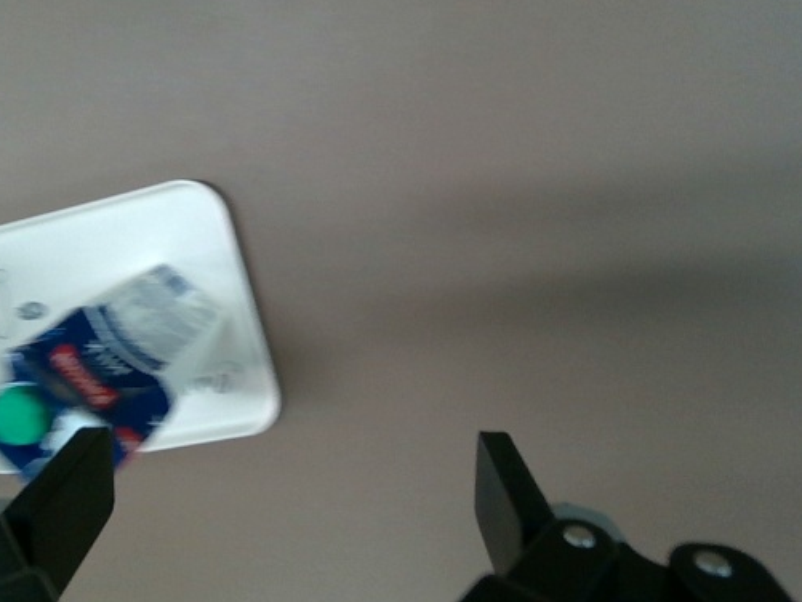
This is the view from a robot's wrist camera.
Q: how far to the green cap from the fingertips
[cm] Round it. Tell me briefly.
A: About 23 centimeters from the green cap.
